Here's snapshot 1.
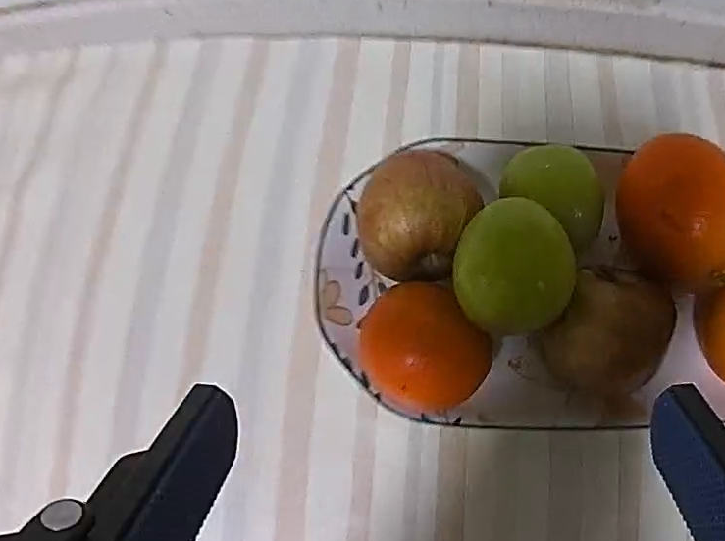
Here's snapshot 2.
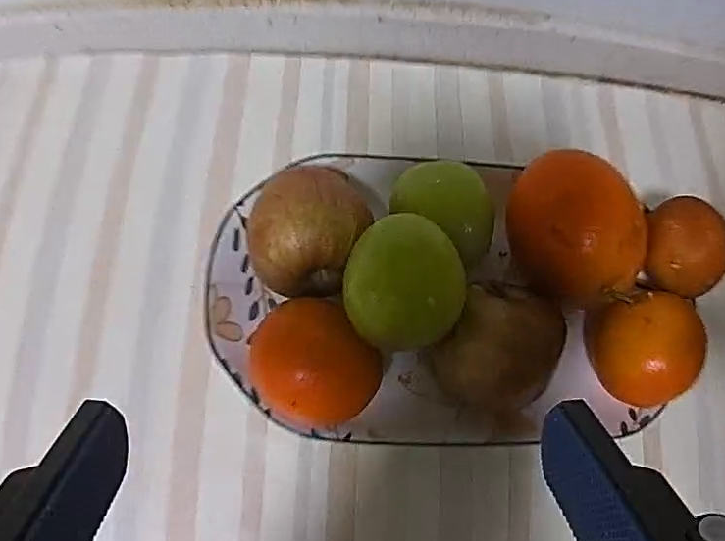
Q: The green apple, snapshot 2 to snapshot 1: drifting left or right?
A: Right.
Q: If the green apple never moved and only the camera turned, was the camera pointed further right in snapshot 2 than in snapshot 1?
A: Yes.
